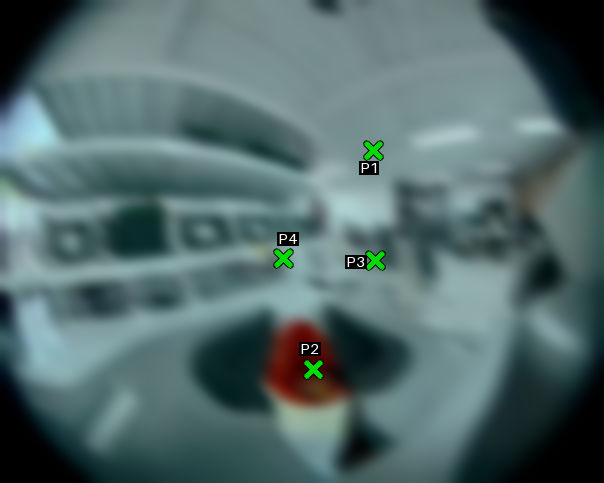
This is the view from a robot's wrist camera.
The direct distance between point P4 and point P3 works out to 3.05 m.
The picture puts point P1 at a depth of 2.98 m.
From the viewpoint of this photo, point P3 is 3.58 m away.
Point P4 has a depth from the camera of 1.49 m.
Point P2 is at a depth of 0.24 m.
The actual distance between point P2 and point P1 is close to 4.06 m.
